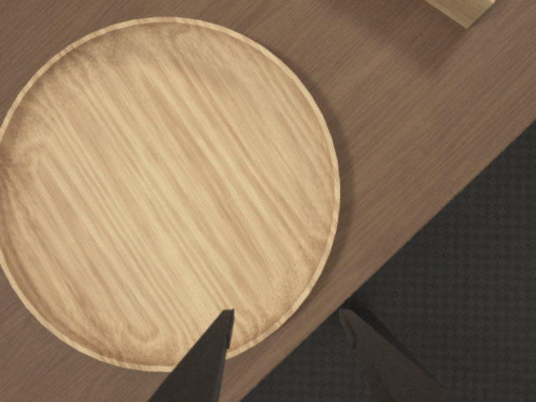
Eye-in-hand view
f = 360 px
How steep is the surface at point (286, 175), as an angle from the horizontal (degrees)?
roughly 0°
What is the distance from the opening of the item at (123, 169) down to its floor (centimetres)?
roughly 2 cm
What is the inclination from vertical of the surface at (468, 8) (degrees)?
roughly 0°
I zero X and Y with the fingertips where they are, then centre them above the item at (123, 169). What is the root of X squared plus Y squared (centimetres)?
roughly 11 cm
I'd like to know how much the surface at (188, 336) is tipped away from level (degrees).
roughly 25°
